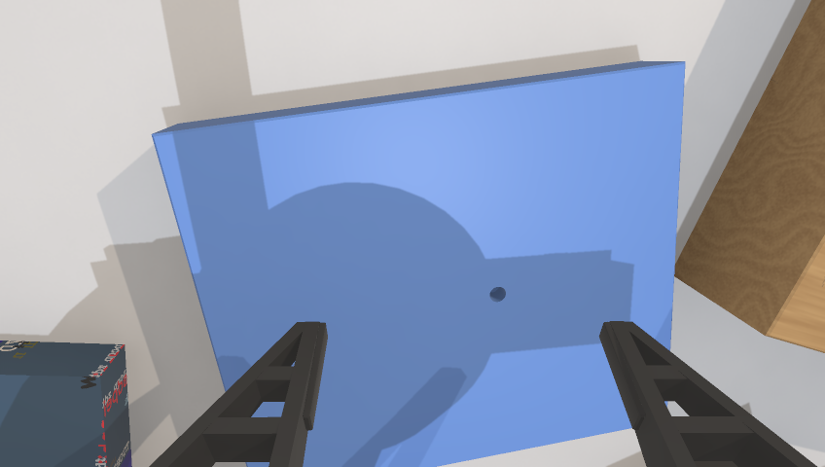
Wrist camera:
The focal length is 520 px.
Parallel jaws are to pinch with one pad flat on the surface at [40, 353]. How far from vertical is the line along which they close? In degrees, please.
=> 90
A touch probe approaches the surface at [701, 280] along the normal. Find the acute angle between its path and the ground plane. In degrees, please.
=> 0
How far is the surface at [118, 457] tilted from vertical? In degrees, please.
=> 0
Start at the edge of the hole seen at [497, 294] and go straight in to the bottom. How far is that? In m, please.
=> 0.005
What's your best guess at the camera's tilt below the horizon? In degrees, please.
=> 70
